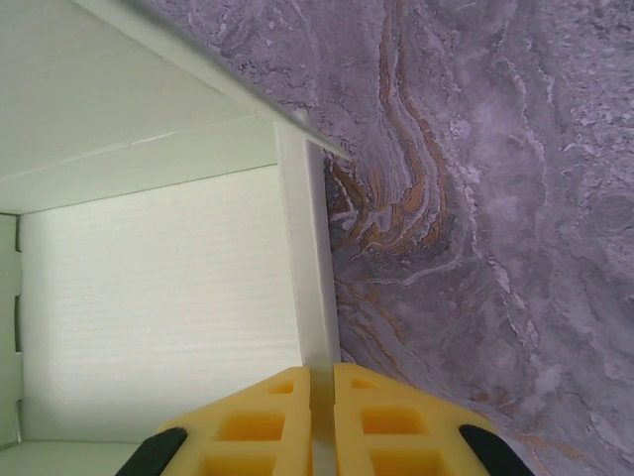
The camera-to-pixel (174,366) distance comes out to 14.7 centimeters.
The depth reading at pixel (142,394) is 15.1 centimeters.
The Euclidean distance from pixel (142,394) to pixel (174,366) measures 2.0 centimeters.
